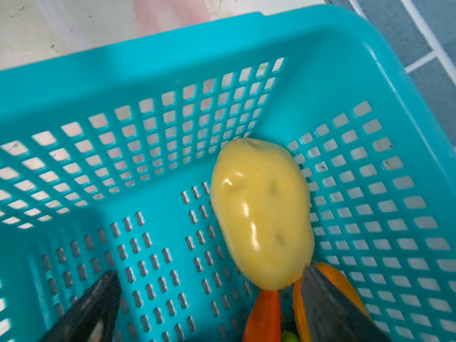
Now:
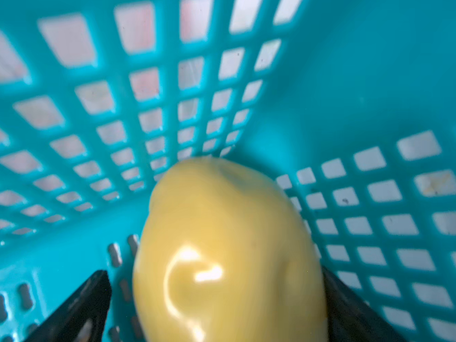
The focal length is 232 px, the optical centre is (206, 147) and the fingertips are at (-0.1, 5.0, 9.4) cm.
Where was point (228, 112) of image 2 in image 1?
[251, 110]
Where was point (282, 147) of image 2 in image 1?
[287, 123]
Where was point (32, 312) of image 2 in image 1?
[144, 227]
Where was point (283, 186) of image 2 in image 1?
[292, 148]
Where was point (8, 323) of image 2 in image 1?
[132, 232]
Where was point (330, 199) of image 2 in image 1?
[321, 149]
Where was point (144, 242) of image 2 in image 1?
[217, 174]
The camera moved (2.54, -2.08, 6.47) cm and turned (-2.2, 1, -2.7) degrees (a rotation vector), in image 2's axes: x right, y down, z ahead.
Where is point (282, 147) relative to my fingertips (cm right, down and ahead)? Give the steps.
Match in image 1: (287, 123)
Lens distortion: small, but non-square pixels can throw off triangulation
Depth ≈ 10.2 cm
Right of the camera = (x − centre x) × depth ÷ focal length = (282 − 206) × 10.2 ÷ 232 = 3.3 cm
Down from the camera = (y − centre y) × depth ÷ focal length = (147 − 147) × 10.2 ÷ 232 = 0.0 cm
Offset = (right, down, depth) − fingertips = (3.3, 0.0, 10.2) − (-0.1, 5.0, 9.4) = (3.4, -5.0, 0.8) cm
Between the fingers? no
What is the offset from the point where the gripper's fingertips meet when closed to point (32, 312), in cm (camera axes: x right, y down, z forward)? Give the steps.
Match in image 1: (144, 227)
Lens distortion: small
Corrected for the turn = (144, 227) rotated by (2.2, -1, 2.7) degrees = (137, 214)
Disparity in x = 137 − 32 = 105 px
Pixels from centre = 137 − 206 = -69 px
Depth = (focal length × move right − pixels from centre × move ahead) ÷ disparity = (232 × 2.54 − (-69) × 6.47) ÷ 105 = (589.28 − (-446.43)) ÷ 105 = 1035.71 ÷ 105 = 9.9 cm
Right of the camera ≈ -7.5 cm
Down from the camera ≈ 6.6 cm
Offset = (right, down, depth) − fingertips = (-7.5, 6.6, 9.9) − (-0.1, 5.0, 9.4) = (-7.4, 1.6, 0.5) cm
Between the fingers? no
